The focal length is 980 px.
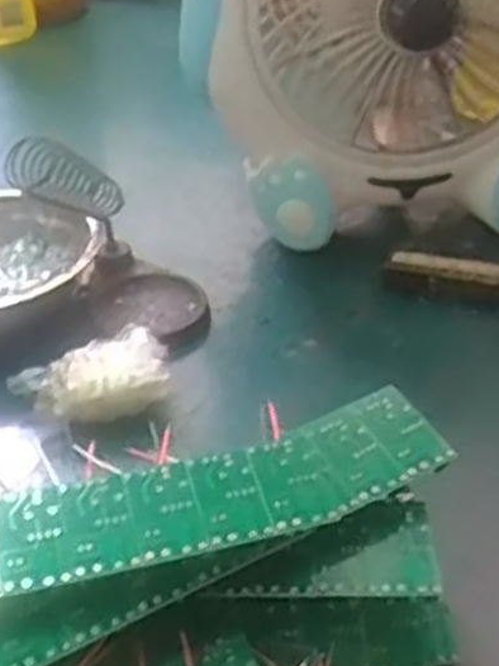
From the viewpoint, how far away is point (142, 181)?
679 millimetres

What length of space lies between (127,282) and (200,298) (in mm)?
44

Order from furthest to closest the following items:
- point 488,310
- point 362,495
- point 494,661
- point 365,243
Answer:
point 365,243
point 488,310
point 494,661
point 362,495

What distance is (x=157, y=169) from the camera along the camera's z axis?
0.697m

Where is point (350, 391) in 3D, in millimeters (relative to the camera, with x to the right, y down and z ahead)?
(51, 29, 494)

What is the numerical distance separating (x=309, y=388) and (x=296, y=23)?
0.825 feet

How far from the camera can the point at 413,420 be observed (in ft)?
1.154

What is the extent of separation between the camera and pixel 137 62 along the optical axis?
0.899m

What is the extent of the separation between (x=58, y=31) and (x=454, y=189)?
505mm

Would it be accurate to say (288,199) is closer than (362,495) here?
No

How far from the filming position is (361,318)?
1.780 feet

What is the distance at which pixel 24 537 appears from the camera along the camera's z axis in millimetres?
295

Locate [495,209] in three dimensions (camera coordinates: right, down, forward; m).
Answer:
(0.145, -0.073, 0.576)

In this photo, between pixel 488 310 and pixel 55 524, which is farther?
pixel 488 310

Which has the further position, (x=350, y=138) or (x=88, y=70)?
(x=88, y=70)

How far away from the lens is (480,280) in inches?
21.11

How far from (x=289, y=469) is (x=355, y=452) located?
0.035 metres

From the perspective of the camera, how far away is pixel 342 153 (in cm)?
55.9

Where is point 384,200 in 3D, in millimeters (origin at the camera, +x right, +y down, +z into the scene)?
(81, -80, 588)

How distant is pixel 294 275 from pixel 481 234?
0.118 metres

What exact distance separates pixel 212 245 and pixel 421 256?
5.16 inches

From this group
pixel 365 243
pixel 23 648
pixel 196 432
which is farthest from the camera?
pixel 365 243

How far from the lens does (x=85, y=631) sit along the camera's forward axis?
29.0 cm
